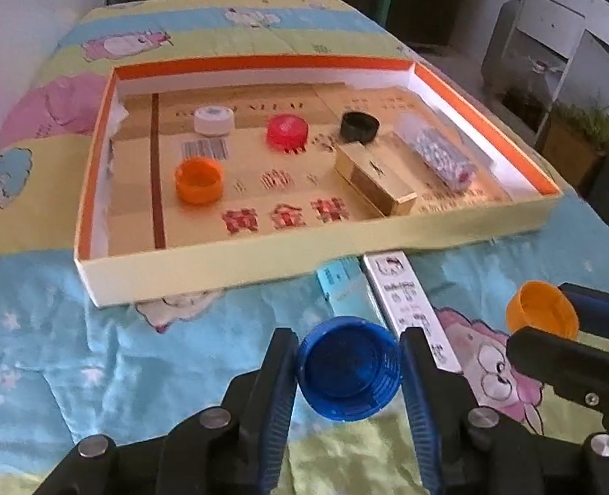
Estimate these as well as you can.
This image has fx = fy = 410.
the white cap near (213, 120) depth value (inches) = 10.9
greater camera distance (the teal packet near (336, 284), the patterned packet near (438, 158)) = patterned packet
foreground pick, the blue cap near (349, 368) vs pixel (229, 165) = blue cap near (349, 368)
camera distance difference the black cap near (359, 127) vs the quilt near (87, 335) (inches) = 5.6
camera-nearest of pixel (83, 300) and the gold box near (375, 178) = pixel (83, 300)
depth at the white remote near (409, 304) (inches) = 7.7
distance the tray near (195, 284) to the gold box near (375, 178) (inches) = 5.0
depth gap the red cap near (288, 132) vs pixel (335, 261) (inches) = 2.7
